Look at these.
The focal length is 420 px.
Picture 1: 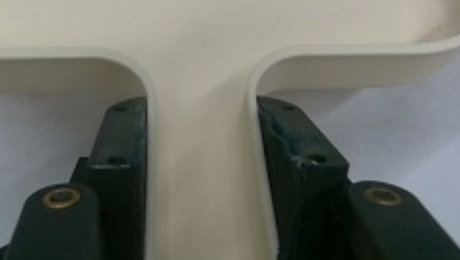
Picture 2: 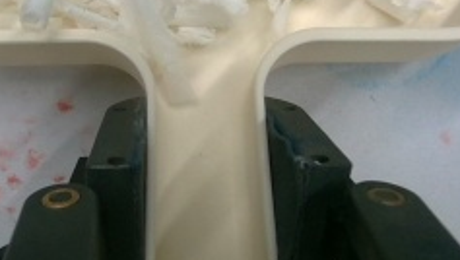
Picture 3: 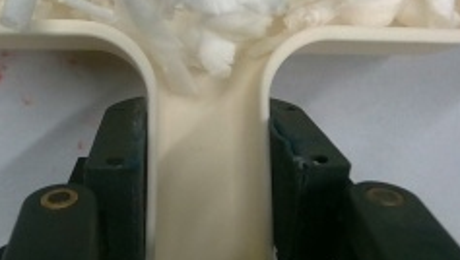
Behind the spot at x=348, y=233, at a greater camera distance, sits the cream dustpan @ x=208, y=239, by two centimetres.
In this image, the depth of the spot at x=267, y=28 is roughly nine centimetres.
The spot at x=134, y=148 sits seven centimetres from the camera.
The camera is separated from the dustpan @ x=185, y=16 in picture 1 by fourteen centimetres.
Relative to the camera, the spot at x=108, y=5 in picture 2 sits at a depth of ten centimetres.
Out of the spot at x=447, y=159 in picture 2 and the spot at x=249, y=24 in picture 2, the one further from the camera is the spot at x=447, y=159 in picture 2.
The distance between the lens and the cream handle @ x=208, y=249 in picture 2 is nine centimetres.
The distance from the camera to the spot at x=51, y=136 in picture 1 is fifteen centimetres.
